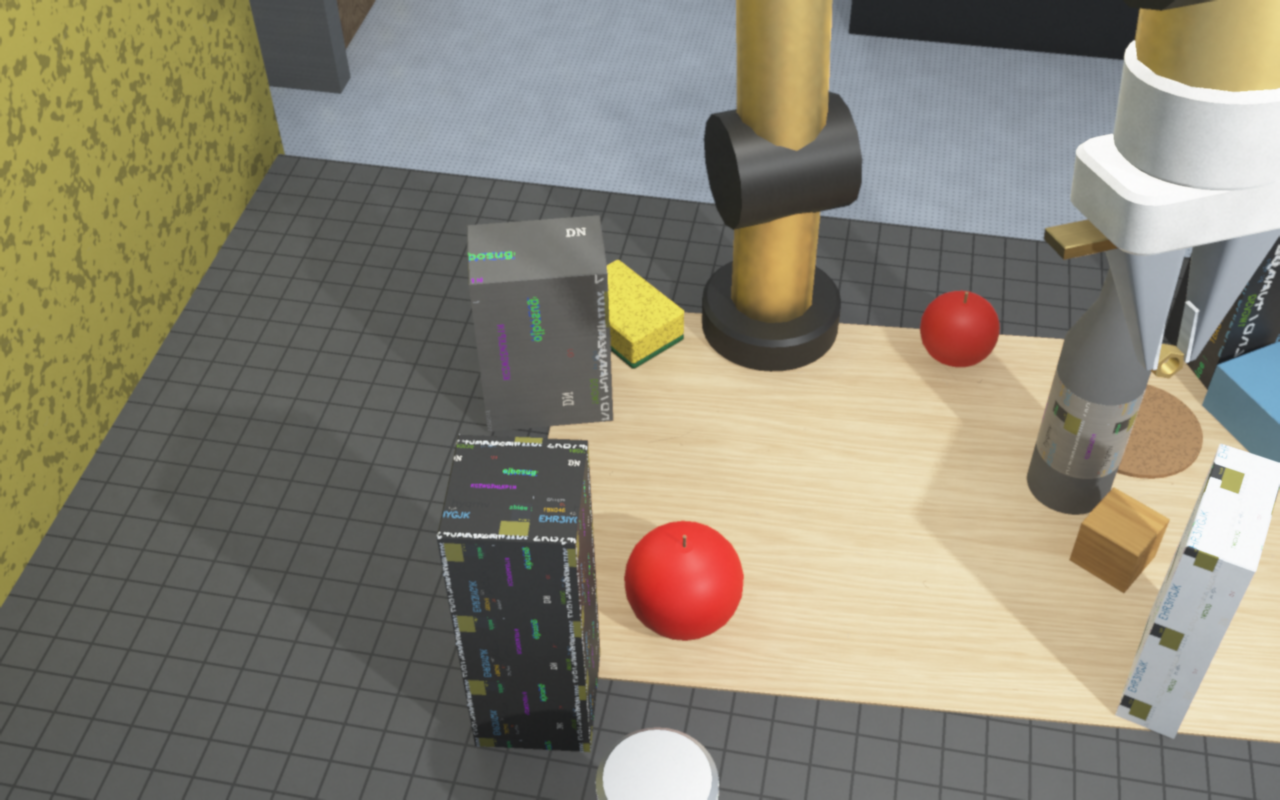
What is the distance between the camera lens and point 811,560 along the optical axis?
1019 millimetres

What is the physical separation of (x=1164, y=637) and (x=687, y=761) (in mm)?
303

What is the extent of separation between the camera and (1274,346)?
3.598ft

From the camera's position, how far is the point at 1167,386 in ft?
3.715

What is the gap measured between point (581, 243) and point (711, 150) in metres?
0.127

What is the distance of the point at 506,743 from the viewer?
91.4cm

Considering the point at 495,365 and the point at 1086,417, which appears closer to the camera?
the point at 1086,417

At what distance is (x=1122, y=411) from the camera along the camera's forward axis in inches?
38.08

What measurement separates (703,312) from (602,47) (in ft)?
6.401

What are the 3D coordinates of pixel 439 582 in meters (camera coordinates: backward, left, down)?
(-1.013, 0.141, 0.128)

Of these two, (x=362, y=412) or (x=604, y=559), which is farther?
(x=362, y=412)

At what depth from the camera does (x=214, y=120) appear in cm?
122.3

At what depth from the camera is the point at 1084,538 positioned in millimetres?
991

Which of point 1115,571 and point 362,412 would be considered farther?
point 362,412

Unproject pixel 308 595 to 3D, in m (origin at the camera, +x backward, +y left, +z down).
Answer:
(-1.006, 0.231, 0.136)

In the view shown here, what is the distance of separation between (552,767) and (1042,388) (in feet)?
1.625

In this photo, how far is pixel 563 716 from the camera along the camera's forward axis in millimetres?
886
